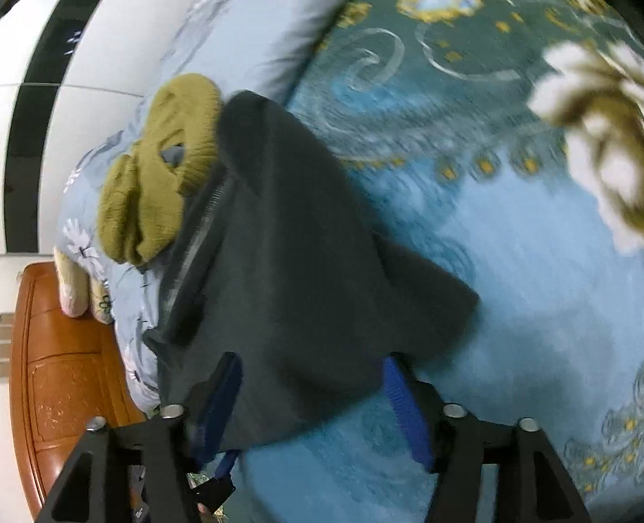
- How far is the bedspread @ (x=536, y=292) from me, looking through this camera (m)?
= 0.116
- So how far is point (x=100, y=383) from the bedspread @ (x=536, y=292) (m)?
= 1.232
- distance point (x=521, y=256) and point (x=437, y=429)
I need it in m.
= 0.110
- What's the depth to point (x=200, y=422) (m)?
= 0.065
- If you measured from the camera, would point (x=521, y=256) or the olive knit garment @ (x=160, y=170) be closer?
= point (x=521, y=256)
